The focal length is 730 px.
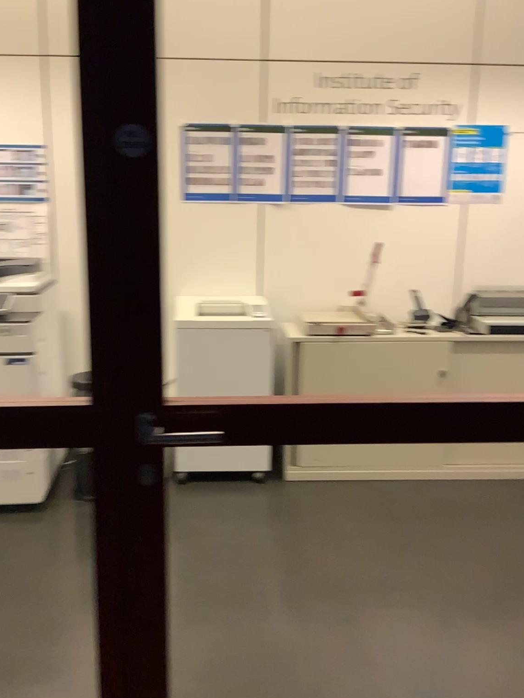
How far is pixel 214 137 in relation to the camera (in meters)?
3.89

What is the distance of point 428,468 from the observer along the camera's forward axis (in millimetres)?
3926

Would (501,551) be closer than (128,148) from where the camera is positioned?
No

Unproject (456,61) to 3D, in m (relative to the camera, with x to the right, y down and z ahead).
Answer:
(1.04, -1.54, 3.95)

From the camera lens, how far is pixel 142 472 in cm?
151

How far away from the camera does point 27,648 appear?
7.94ft

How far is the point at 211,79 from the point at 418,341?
175 centimetres

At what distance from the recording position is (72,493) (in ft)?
11.6

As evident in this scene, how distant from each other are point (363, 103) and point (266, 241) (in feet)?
2.95

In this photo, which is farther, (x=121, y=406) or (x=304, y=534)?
(x=304, y=534)

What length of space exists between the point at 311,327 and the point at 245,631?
1746mm

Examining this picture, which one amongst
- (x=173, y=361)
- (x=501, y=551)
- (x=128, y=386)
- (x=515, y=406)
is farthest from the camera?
(x=173, y=361)

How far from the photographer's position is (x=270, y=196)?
4.00m

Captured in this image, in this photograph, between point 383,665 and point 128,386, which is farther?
point 383,665

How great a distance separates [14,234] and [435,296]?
235 cm

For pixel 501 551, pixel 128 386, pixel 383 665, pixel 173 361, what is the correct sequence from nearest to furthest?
pixel 128 386
pixel 383 665
pixel 501 551
pixel 173 361

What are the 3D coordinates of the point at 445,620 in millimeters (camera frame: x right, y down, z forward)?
(654, 968, 2638)

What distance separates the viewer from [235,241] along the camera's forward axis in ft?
13.3

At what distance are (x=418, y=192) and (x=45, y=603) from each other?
2830 millimetres

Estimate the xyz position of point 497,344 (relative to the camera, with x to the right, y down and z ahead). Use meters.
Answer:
(1.22, -0.02, 3.84)

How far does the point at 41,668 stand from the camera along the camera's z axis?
2.32 metres

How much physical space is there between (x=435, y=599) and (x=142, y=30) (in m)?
2.28

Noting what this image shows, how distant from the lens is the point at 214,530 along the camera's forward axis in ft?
10.9
